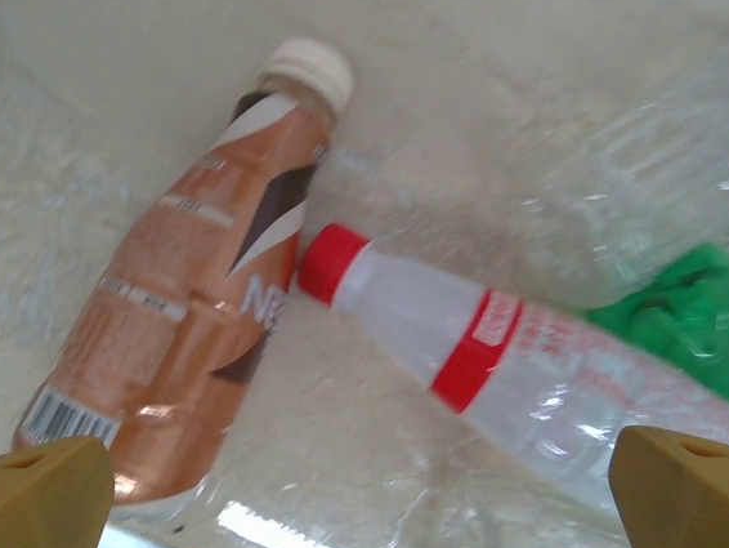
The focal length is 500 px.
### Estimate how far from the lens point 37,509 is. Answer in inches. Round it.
3 inches, roughly.

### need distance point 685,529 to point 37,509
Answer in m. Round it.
Just about 0.10 metres.

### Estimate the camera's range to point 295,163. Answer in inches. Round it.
About 7 inches from the camera.

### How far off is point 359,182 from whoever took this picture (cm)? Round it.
Point 359,182 sits about 21 centimetres away.

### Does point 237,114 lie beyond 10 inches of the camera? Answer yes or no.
No

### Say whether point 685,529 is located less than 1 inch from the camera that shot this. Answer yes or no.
No

